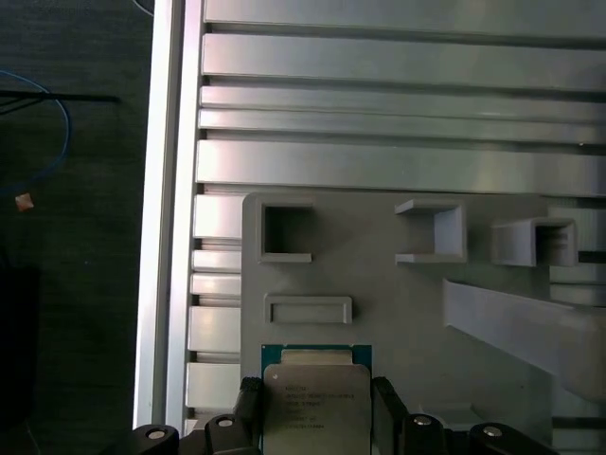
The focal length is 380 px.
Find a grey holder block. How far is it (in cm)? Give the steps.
Pixel: (531, 242)
Edge pixels: (534, 218), (534, 265)
Span in pixels = 265 - 218 = 47 px
Real span ~ 2.9 cm
Distance from the camera = focal length * real span / span in pixels = 380 * 2.9 / 47 = 23.4 cm
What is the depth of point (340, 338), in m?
0.258
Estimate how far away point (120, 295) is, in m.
1.106
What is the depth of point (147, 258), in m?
0.265
